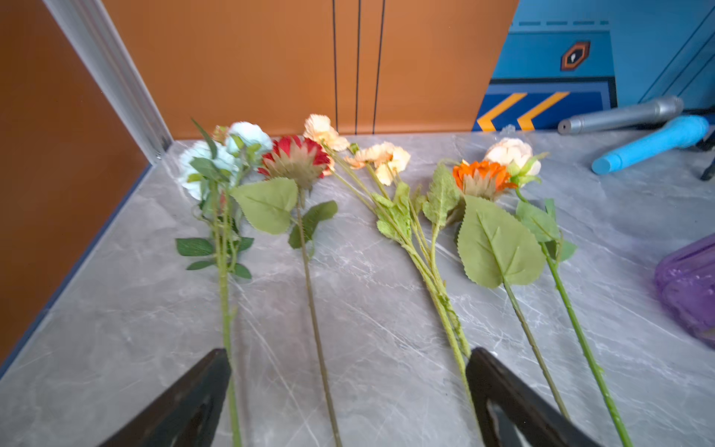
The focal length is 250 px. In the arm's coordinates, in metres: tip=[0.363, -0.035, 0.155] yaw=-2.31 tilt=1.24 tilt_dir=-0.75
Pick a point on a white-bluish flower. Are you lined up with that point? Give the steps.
White-bluish flower: at (199, 151)
Spot straight below the gripper: (346, 422)
Error right in the picture: about -0.182 m
Error up in the picture: about 0.241 m
Picture right, in the arm's axes = (cos(yaw), sin(yaw)) = (cos(-2.31), sin(-2.31)) = (-0.674, -0.739)
Picture up, in the arm's axes = (-sin(yaw), cos(yaw)) = (0.739, -0.674)
Move = error right * picture right + error up * picture up = -0.182 * (-0.674, -0.739) + 0.241 * (0.739, -0.674) = (0.301, -0.028) m
Target = tip + move = (0.363, -0.035) + (0.301, -0.028) = (0.664, -0.063) m
Distance to move = sqrt(0.301^2 + (-0.028)^2) = 0.302 m
Lined up (within 0.02 m)? 0.302 >= 0.02, so no
